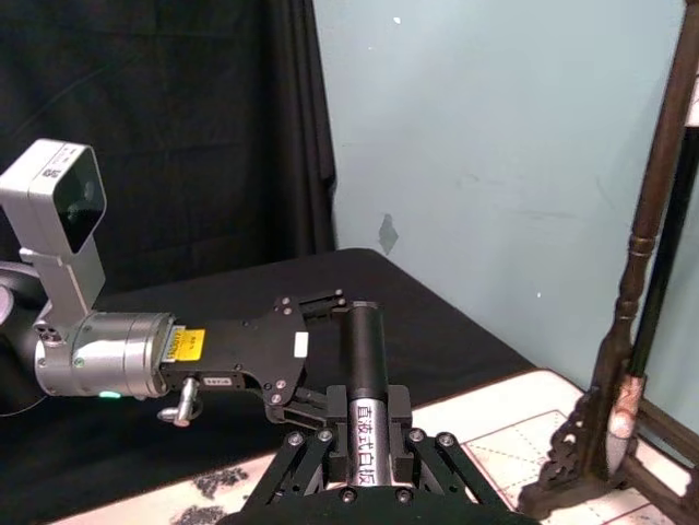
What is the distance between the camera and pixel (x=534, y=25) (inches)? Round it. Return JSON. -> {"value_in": 16}
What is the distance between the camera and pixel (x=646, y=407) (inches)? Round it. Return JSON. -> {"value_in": 10}
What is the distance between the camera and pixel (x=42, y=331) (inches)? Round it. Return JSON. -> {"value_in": 10}
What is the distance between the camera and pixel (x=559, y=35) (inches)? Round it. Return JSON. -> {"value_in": 15}
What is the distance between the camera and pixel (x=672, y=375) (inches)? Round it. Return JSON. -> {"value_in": 14}
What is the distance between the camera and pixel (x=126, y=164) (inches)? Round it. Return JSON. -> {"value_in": 30}
